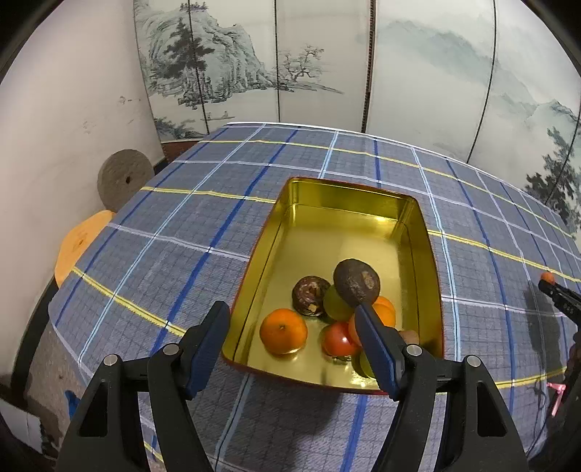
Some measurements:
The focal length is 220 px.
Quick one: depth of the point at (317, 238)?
roughly 27.8 centimetres

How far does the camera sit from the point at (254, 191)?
roughly 34.9 centimetres

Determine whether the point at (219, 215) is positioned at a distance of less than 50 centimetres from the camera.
yes

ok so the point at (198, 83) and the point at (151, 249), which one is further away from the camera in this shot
the point at (198, 83)

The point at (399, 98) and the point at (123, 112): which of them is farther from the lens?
the point at (123, 112)

